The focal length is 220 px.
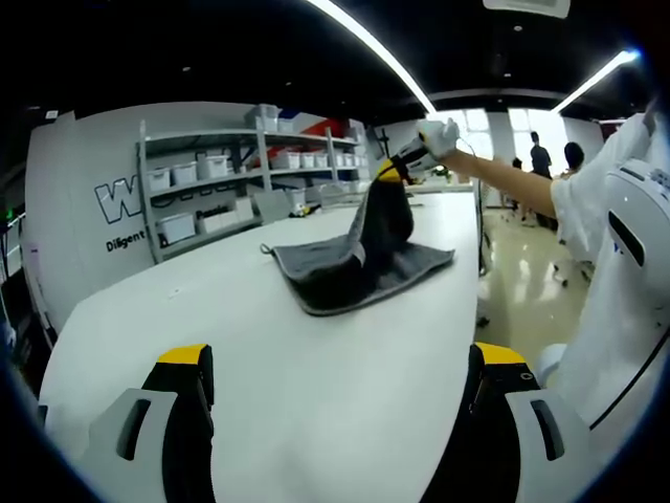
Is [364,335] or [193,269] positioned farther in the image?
[193,269]

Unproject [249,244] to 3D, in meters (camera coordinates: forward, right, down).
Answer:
(0.836, -0.358, -0.024)

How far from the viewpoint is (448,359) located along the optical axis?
0.176 m

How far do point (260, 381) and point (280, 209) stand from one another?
8.032 feet

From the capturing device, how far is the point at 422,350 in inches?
7.80

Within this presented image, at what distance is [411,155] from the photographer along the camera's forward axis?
0.413 m

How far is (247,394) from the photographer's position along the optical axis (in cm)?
16.6

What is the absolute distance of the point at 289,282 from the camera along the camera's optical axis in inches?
16.34

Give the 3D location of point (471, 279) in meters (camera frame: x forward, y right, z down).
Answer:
(0.312, 0.214, 0.046)

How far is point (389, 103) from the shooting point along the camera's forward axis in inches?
173.32

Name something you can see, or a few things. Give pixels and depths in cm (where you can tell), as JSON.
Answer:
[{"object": "white desk", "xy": [261, 367], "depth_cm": 20.5}, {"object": "towel", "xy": [361, 267]}]

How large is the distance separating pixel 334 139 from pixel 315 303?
402.3 centimetres

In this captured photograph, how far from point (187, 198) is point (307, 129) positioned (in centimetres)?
274.9

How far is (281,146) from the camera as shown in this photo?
3.386 m

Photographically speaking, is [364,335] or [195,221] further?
[195,221]

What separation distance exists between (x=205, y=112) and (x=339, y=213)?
8.900ft

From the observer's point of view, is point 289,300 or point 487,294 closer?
point 289,300

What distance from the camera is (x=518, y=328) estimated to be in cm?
112.3
